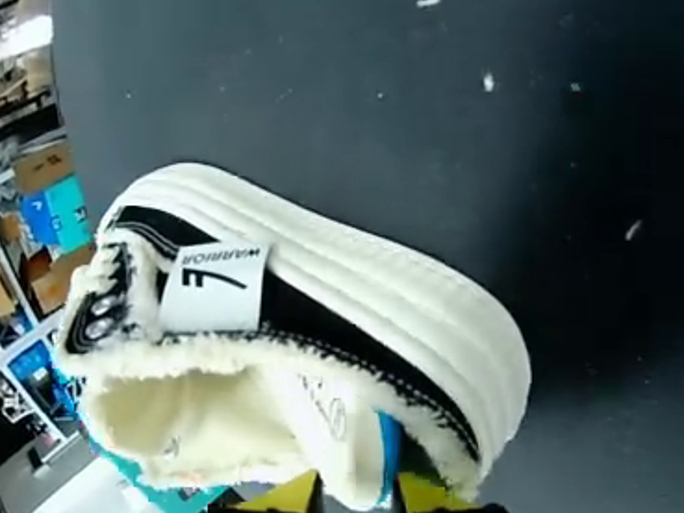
is the shoe at pixel (290, 315) closer than 15 centimetres to the camera -> yep
Which has the lower depth value, the point at (138, 239) or the point at (32, 460)? -> the point at (138, 239)
Depth reading at the point at (164, 469)? A rough figure will do. Spell it out. -> fourteen centimetres
So is the point at (215, 12) further from the camera than 20 centimetres, would you say? -> nope
What depth would a depth sensor at the camera report for the point at (607, 373)? A rough figure will do. Spell it out. -> nine centimetres
Where along the depth axis is the point at (336, 173), counting from the camera? A rough figure will do. Spell it out. -> fourteen centimetres
